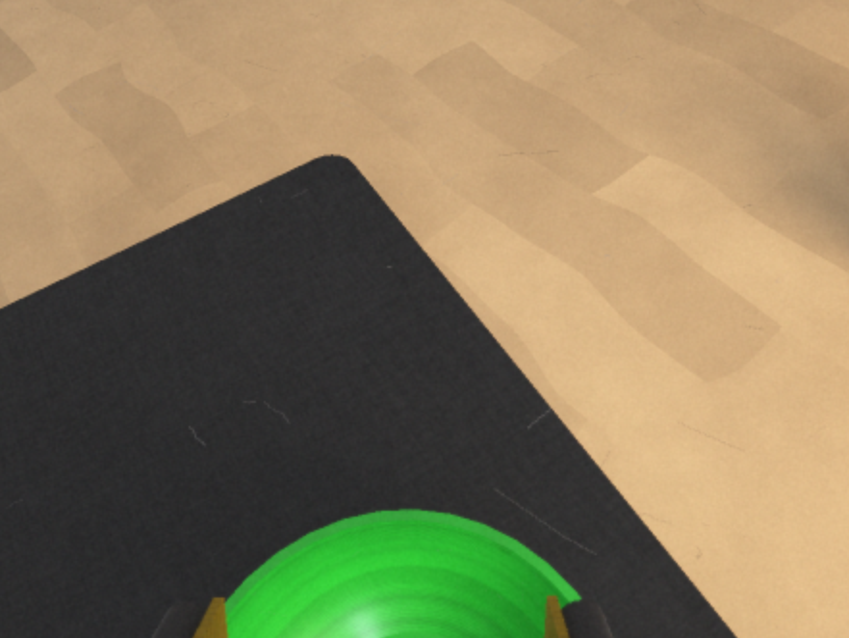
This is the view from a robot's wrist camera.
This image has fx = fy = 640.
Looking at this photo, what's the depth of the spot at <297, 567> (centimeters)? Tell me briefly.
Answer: About 18.6cm.
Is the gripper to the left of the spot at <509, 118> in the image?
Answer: yes
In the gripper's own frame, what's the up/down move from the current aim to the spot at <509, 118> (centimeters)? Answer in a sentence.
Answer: You need 12.9cm up.
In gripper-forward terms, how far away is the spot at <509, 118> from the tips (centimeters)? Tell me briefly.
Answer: About 22.2cm along the axis.
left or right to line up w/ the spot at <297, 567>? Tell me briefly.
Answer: Confirmed: left.
